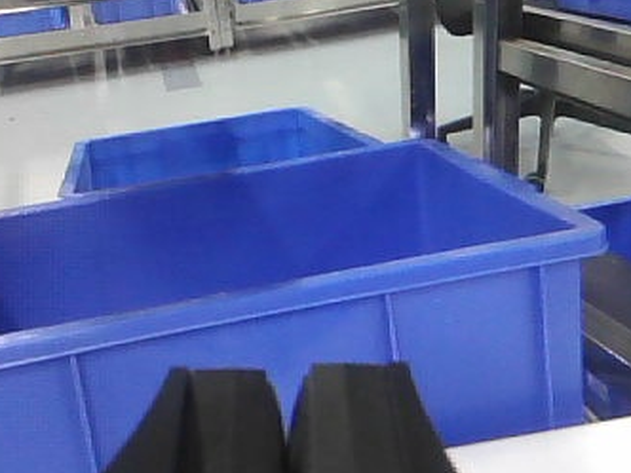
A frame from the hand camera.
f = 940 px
Input: What's the camera depth reading for the surface at 485,287?
Output: 58.3 cm
Input: Say the depth of the surface at 346,327.
Output: 57.0 cm
Input: In terms of depth, which comes first from the camera: the surface at 392,213 or the surface at 489,135?
Output: the surface at 392,213
